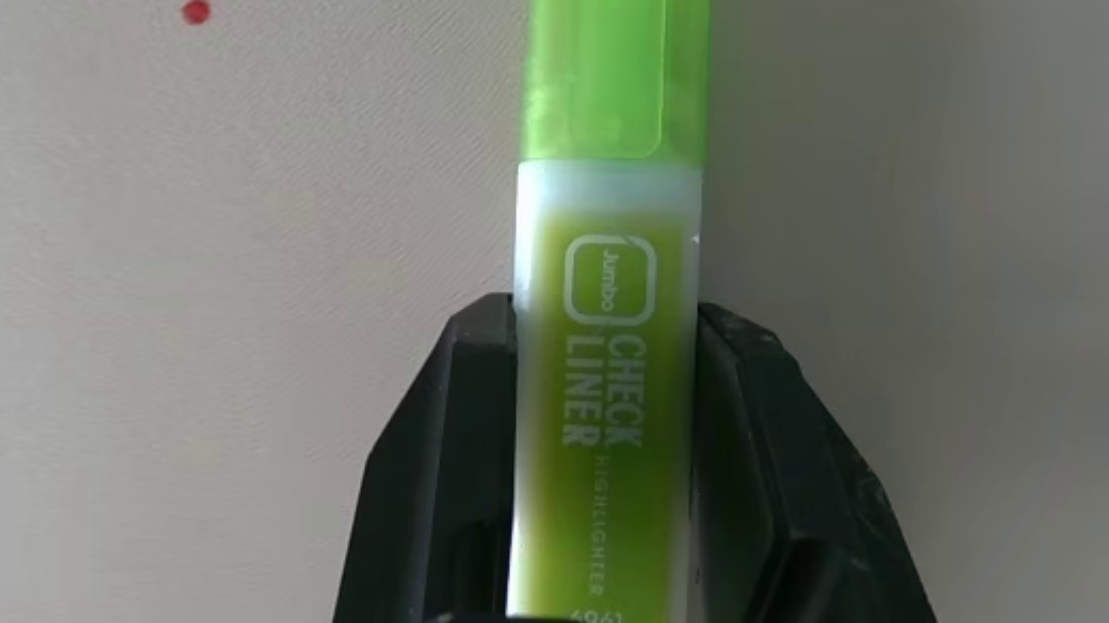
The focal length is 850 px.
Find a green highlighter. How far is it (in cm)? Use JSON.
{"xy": [613, 150], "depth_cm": 10.7}
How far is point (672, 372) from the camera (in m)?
0.108
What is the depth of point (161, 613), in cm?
13.6
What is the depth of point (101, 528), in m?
0.138
